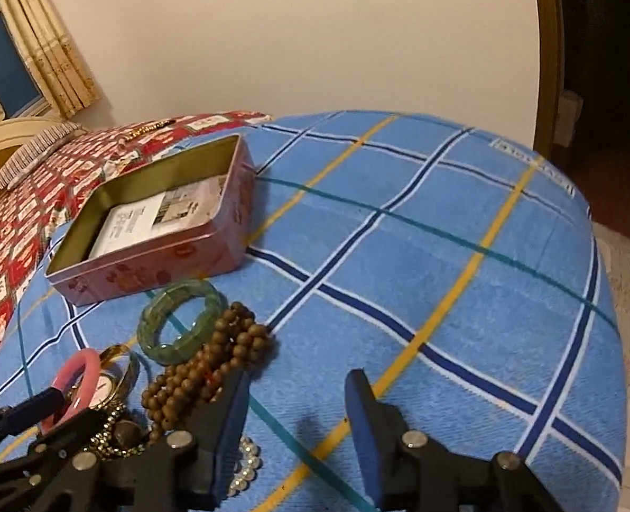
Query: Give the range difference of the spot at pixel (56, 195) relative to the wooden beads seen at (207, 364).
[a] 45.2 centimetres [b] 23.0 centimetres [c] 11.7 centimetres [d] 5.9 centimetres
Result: a
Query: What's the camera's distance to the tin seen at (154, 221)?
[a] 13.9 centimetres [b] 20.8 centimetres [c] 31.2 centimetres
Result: c
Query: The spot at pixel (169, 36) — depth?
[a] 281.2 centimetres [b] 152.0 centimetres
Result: b
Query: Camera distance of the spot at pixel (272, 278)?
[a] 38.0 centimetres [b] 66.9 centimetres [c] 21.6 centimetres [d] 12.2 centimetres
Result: c
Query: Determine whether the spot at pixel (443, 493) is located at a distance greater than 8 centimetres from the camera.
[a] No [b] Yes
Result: a
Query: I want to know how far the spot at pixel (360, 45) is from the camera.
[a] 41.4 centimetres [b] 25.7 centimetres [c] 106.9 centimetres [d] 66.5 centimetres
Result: c
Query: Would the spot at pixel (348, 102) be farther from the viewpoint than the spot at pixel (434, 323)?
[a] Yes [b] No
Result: a
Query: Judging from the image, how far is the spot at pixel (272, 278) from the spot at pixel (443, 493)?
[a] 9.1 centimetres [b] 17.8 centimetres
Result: b
